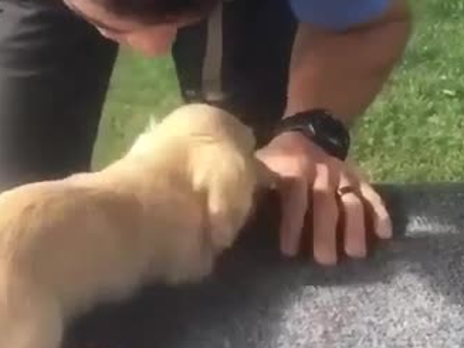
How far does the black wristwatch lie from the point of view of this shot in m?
It's about 2.00 meters away.
